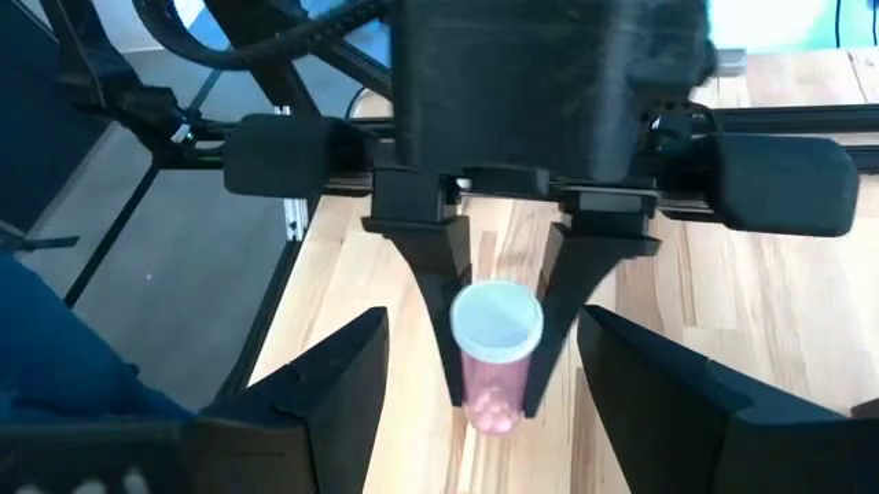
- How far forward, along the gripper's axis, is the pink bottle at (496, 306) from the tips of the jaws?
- 0.020 m
